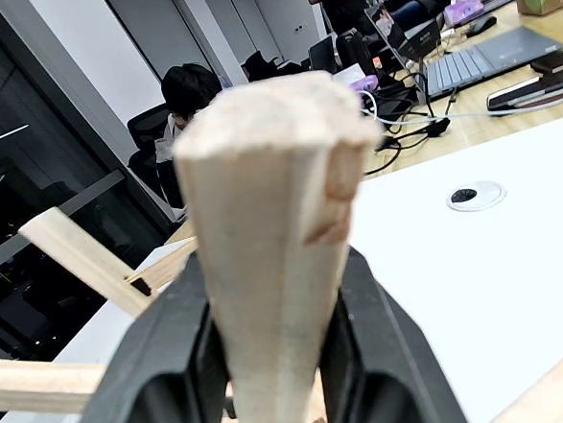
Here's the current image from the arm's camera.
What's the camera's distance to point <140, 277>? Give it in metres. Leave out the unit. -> 0.261
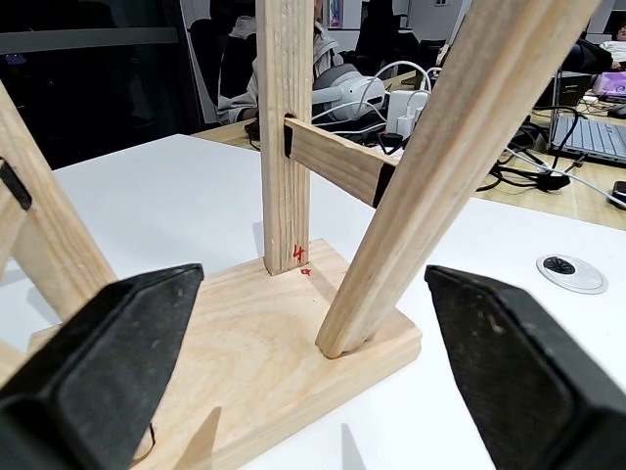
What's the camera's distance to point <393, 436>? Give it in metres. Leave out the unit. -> 0.175
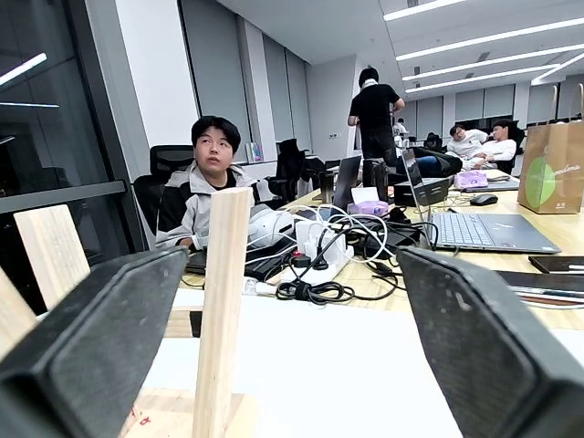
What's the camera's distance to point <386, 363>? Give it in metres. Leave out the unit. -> 0.334
